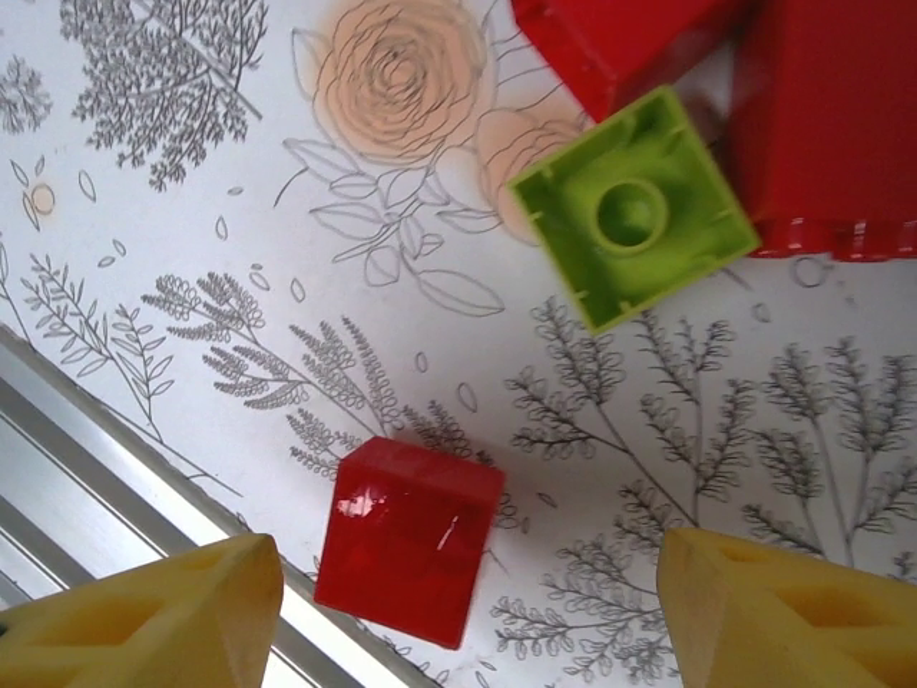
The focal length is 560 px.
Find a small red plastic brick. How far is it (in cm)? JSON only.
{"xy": [411, 508], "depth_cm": 10.8}
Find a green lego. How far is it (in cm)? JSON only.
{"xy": [635, 214], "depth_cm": 10.2}
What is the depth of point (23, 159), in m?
0.145
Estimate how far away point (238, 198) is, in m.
0.134
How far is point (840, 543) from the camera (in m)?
0.115
